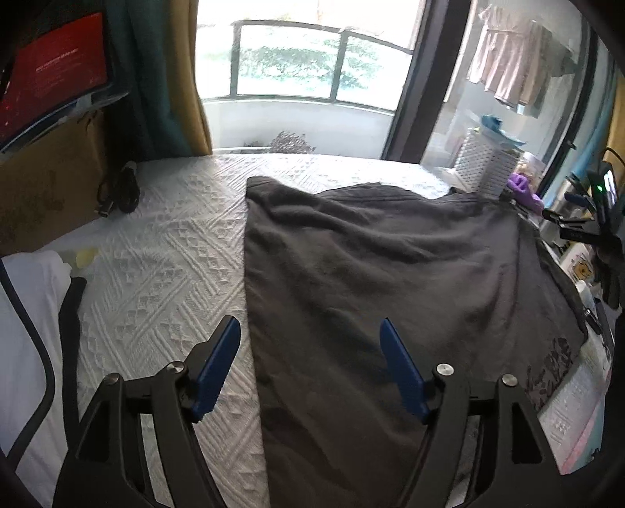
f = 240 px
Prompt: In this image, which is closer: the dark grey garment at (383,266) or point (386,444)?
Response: Point (386,444)

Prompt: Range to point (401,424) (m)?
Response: 0.117 metres

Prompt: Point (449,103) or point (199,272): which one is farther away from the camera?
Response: Point (449,103)

